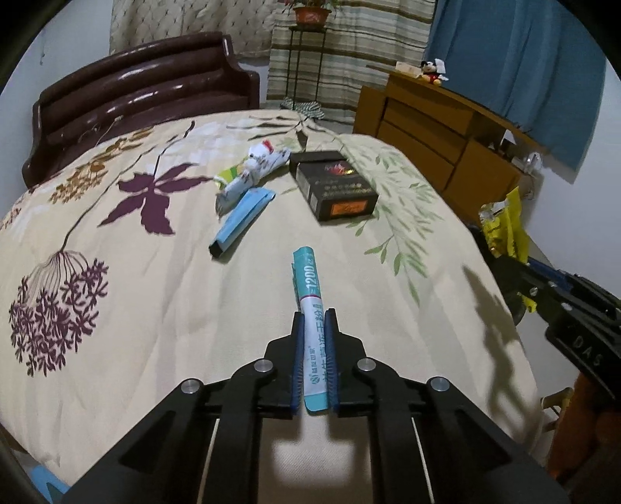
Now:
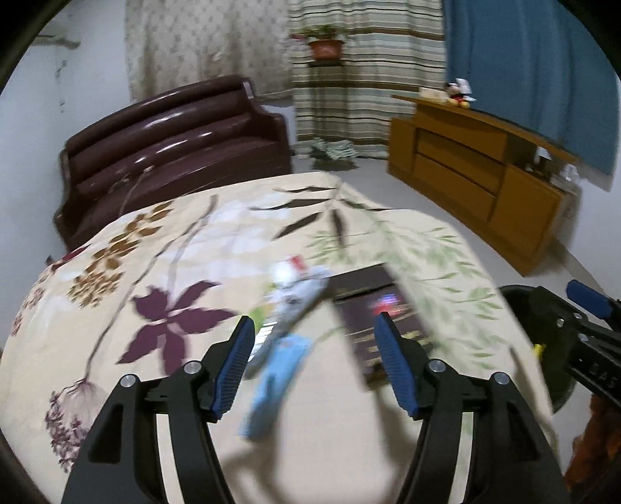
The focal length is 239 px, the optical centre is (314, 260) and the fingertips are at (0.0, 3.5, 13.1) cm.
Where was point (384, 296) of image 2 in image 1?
[339, 164]
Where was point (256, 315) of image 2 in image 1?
[231, 173]
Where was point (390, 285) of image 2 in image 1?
[344, 159]
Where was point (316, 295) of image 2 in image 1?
[281, 163]
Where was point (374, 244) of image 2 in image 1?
[332, 147]
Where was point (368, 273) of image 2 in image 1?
[325, 153]
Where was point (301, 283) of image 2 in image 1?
[270, 154]
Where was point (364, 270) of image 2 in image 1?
[323, 152]
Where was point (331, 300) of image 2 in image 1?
[293, 171]
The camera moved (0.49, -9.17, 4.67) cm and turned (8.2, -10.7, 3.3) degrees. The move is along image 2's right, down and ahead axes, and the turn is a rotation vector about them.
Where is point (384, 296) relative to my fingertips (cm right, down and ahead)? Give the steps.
In image 1: (339, 164)
Lens distortion: too large to triangulate
Depth by eye ≈ 17.6 cm
Right of the camera ≈ 5.3 cm
Down from the camera ≈ 2.8 cm
From the fingertips = (right, down, depth) − fingertips = (5.3, 2.8, 17.6) − (0.0, 3.5, 13.1) = (5.3, -0.7, 4.5) cm
Would closing now pinch that exact spot? no
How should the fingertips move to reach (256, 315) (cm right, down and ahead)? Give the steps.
In image 1: (231, 173)
Lens distortion: too large to triangulate
Depth by eye ≈ 17.4 cm
Right of the camera ≈ -4.4 cm
Down from the camera ≈ 4.1 cm
From the fingertips = (right, down, depth) − fingertips = (-4.4, 4.1, 17.4) − (0.0, 3.5, 13.1) = (-4.4, 0.6, 4.3) cm
Would closing now pinch that exact spot? no
